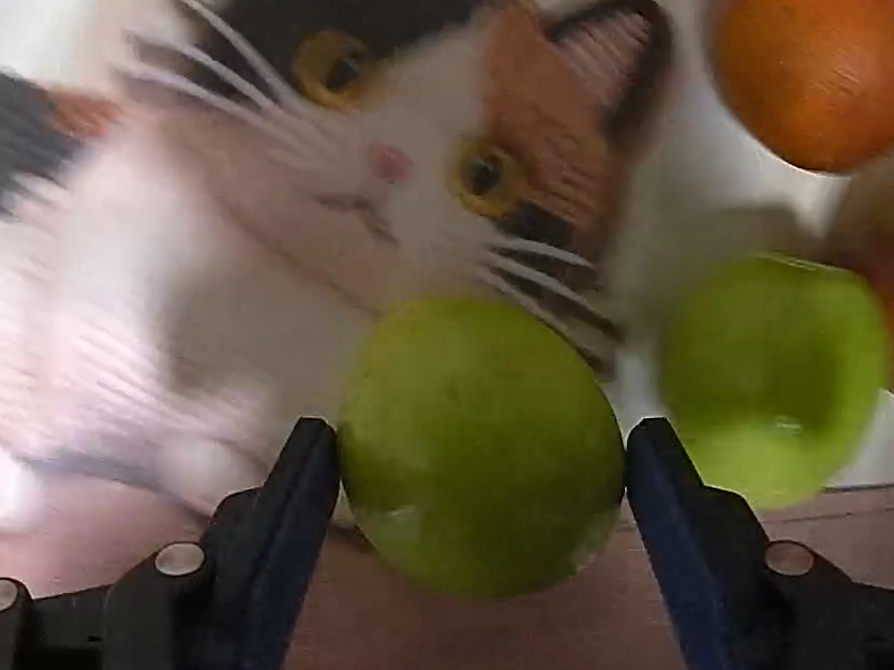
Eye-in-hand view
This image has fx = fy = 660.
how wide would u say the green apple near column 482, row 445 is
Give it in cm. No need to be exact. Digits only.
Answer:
5
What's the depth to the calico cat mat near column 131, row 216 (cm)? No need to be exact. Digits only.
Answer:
13
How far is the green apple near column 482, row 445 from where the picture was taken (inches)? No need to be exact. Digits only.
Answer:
4
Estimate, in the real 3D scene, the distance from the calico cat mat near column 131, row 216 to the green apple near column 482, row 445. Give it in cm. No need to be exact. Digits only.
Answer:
9
